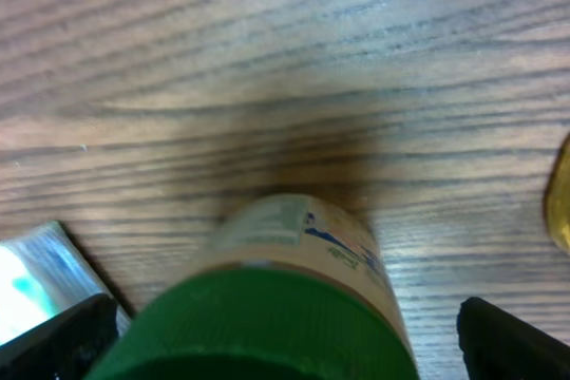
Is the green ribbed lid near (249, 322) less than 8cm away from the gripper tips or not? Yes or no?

yes

